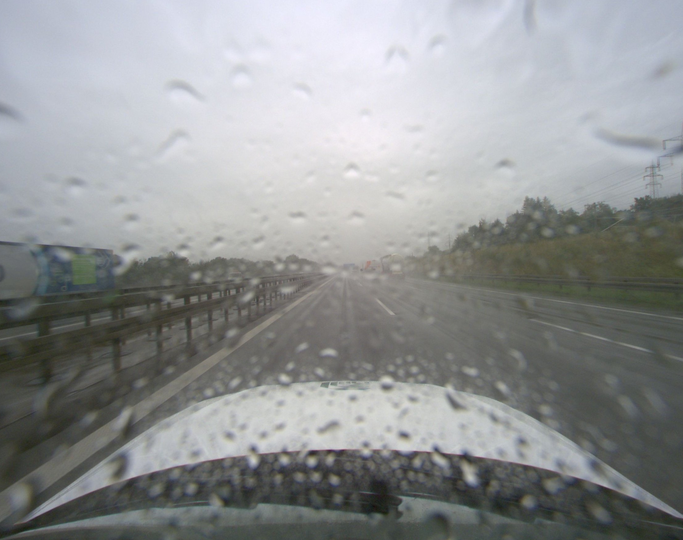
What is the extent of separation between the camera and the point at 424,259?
139ft

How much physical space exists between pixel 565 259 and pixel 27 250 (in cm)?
3626

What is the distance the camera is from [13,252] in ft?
53.1

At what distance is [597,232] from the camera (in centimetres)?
2388

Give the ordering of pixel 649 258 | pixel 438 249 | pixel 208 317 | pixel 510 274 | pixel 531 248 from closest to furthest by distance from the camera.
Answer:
1. pixel 208 317
2. pixel 649 258
3. pixel 510 274
4. pixel 531 248
5. pixel 438 249

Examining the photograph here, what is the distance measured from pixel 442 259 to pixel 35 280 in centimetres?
4035

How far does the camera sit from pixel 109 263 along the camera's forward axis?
22.8m

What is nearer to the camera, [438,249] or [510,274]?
[510,274]

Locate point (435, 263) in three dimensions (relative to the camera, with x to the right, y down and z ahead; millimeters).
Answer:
(13271, -936, 42294)

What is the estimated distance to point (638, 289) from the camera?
12.5m

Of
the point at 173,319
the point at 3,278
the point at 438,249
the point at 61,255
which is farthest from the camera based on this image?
the point at 438,249

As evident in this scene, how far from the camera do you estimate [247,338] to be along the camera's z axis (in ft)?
22.5

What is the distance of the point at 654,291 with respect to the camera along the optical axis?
14246 millimetres

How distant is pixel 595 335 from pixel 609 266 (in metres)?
16.4

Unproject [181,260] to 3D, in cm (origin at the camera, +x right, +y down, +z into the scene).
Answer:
(-2863, -164, 5313)

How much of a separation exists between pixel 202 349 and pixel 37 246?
19.6 meters

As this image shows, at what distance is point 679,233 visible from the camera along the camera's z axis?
17.4m

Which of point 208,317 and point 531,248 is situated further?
point 531,248

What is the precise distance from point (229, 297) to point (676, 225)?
2678 centimetres

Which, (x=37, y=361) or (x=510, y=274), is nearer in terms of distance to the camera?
(x=37, y=361)

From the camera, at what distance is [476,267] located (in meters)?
27.6

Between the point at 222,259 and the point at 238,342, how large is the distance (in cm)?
7088

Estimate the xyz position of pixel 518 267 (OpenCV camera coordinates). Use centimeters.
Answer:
(1701, -25, 2870)
